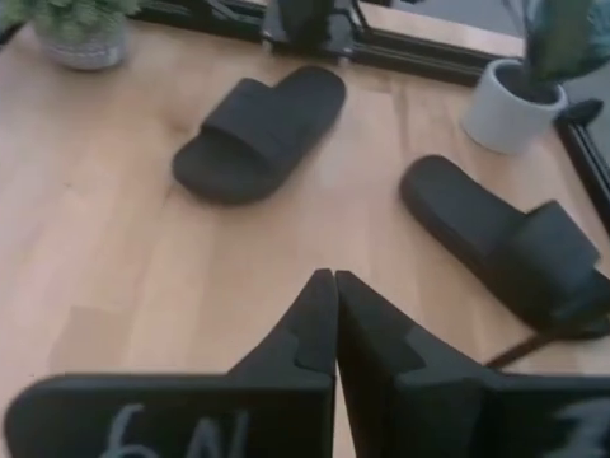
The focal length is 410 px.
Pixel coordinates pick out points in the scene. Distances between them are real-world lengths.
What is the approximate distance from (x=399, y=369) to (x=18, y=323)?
0.321 m

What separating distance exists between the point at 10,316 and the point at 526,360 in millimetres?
411

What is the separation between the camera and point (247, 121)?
379mm

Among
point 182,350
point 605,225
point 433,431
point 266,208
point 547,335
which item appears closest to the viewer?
point 433,431

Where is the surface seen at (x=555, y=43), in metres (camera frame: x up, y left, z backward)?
(0.186, -0.253, -0.417)

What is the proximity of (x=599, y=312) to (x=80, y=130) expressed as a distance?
1.482 ft

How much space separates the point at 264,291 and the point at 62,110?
0.290 m

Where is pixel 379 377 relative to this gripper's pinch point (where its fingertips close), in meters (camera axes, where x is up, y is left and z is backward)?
(-0.006, -0.004, 0.042)

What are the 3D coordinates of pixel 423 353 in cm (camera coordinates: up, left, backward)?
(-2.0, -1.9, -6.5)

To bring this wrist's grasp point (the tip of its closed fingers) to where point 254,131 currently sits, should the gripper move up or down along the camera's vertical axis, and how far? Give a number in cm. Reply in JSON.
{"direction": "up", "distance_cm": 10.7}

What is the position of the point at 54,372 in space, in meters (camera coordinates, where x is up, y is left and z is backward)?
(-0.098, 0.172, -0.277)

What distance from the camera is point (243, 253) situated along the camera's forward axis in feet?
1.186

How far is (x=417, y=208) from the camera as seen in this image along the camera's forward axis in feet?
1.364

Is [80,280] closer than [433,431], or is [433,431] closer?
[433,431]

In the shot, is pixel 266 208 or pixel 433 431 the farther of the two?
pixel 266 208

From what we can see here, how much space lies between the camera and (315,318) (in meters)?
0.077

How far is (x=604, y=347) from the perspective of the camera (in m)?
0.378

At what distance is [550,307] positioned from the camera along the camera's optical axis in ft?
1.184

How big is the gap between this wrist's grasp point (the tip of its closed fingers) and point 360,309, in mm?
27

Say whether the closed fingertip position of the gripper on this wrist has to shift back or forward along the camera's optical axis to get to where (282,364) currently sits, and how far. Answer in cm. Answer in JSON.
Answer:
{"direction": "back", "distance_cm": 4.9}

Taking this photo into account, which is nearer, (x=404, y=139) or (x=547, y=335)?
(x=547, y=335)

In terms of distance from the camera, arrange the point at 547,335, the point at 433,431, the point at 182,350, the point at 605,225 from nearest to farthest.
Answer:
1. the point at 433,431
2. the point at 547,335
3. the point at 182,350
4. the point at 605,225

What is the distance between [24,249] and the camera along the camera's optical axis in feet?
1.060

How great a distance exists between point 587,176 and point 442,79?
22.8 centimetres

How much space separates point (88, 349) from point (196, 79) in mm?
333

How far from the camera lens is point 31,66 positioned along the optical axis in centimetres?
44.8

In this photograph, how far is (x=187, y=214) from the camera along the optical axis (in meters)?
0.374
